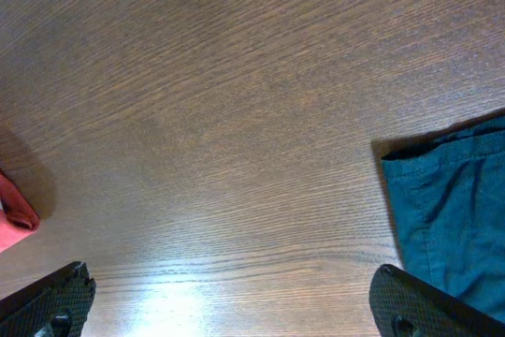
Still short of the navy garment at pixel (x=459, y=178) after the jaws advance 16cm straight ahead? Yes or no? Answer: no
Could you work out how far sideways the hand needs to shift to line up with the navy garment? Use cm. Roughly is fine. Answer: right by 15cm
